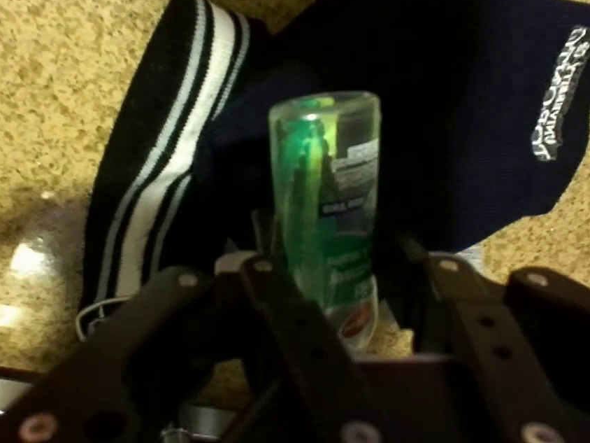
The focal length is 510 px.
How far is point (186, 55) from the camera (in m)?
0.254
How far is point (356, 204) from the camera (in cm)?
15.3
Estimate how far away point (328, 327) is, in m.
0.096
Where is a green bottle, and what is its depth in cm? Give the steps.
Location: (328, 183)
Edge pixels: (274, 221), (374, 221)
Span in the image = 374 − 274 = 100 px
True span ≈ 3.1 cm
Depth = focal length × true span / span in the image = 510 × 3.1 / 100 = 15.8 cm
